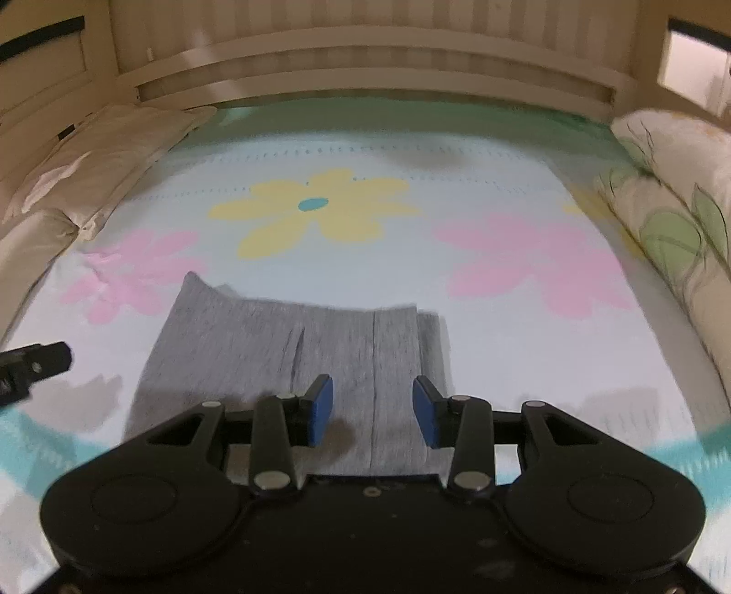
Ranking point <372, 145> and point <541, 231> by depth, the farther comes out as point <372, 145>.
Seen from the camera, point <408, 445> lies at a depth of 27.6 cm.
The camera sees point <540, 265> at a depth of 44.8 cm.
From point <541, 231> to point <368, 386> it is 40.0 cm.
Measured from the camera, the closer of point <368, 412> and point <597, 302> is point <368, 412>.
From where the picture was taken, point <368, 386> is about 31.7 cm away.
